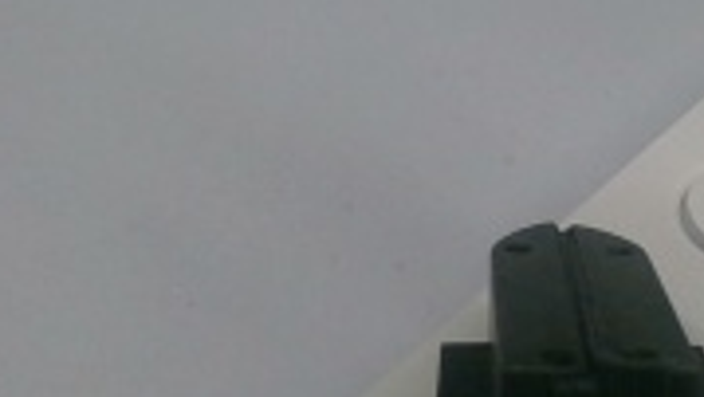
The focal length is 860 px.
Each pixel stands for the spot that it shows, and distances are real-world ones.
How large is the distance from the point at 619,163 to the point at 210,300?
8.1 cm

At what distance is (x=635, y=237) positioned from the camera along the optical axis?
11.8cm

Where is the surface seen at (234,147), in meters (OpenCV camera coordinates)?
(-0.022, -0.010, 0.170)

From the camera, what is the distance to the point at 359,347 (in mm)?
145

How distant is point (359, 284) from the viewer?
0.152 meters

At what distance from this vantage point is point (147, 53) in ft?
0.605

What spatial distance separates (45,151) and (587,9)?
11.6 cm

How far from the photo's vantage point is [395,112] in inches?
6.82

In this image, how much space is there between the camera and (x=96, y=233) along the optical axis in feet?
0.526

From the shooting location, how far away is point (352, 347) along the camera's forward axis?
0.145 metres

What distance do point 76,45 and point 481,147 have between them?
8.6 centimetres

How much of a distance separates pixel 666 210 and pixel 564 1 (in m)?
0.082

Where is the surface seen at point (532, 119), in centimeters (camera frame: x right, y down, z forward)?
(3.7, -1.6, 17.1)

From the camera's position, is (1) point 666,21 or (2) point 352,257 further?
(1) point 666,21

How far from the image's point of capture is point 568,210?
0.159 metres

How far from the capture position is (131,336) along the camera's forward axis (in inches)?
5.85

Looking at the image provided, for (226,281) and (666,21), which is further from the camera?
(666,21)

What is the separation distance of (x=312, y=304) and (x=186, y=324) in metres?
0.021

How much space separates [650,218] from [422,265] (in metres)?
0.046

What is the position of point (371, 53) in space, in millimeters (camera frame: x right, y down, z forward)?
(5, -30, 182)
